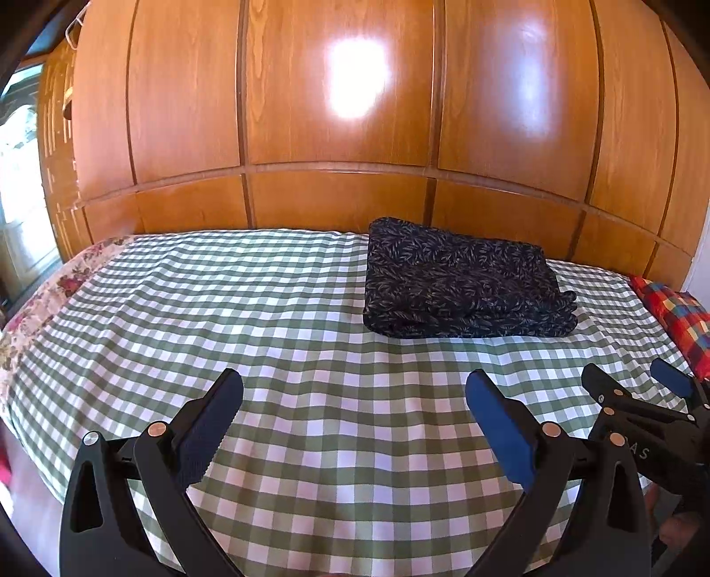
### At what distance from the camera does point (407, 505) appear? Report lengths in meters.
0.153 meters.

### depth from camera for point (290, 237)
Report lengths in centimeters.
51.5 centimeters.

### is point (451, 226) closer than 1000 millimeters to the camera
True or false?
True.

